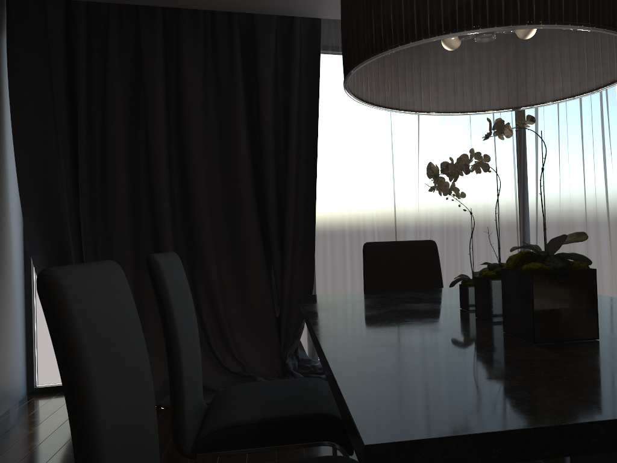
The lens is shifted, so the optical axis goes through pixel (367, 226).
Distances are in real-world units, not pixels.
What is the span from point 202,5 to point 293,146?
42.3 inches

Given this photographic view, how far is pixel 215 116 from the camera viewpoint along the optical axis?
148 inches

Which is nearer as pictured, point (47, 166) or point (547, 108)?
point (47, 166)

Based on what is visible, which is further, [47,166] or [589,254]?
[589,254]

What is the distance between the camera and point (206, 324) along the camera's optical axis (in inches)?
143

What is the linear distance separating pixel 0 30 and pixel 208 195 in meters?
1.60

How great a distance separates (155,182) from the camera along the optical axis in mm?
3494

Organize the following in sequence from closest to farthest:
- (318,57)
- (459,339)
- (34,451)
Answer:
(459,339), (34,451), (318,57)

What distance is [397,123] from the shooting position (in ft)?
14.0

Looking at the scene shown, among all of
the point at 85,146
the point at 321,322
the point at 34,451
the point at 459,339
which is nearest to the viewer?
the point at 459,339

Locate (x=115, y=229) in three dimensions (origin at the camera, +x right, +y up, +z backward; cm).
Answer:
(-162, -2, -342)

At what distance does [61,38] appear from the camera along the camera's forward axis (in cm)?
344

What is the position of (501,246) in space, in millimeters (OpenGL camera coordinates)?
(1129, -168, -4442)

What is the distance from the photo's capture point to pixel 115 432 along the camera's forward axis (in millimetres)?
860

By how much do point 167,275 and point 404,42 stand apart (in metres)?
0.93

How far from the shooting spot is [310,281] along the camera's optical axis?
3881mm

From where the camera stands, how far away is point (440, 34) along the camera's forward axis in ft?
3.67

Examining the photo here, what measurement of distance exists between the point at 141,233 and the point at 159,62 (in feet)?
3.78

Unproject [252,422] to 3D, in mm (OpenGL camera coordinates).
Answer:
(-322, -552, -1488)

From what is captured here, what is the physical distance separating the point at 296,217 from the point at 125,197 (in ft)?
3.81

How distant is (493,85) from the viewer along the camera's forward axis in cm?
154

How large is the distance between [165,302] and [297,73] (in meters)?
2.70

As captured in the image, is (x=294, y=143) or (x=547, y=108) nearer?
(x=294, y=143)
